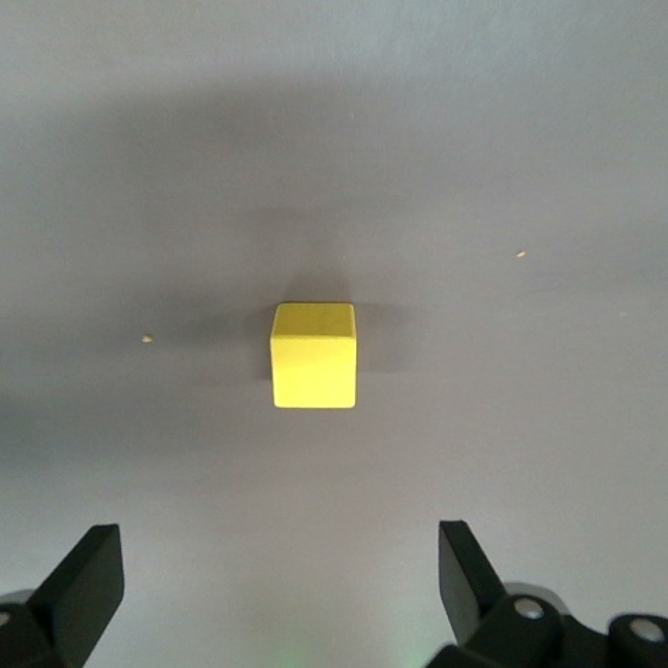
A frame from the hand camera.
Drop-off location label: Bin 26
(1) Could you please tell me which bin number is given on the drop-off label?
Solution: Bin 26
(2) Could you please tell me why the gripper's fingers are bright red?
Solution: The gripper's fingers are actually black, not bright red.
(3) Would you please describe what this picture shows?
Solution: A yellow block sits on a plain grey surface with a couple of tiny crumb-like specks nearby, and the black fingers of a gripper are visible at the bottom corners.
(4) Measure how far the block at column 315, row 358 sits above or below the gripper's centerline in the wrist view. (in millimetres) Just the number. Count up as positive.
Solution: 29
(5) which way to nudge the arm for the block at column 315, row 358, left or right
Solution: right
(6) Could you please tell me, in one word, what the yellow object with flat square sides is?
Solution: Block
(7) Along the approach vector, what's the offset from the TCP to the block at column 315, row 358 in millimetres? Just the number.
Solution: 155
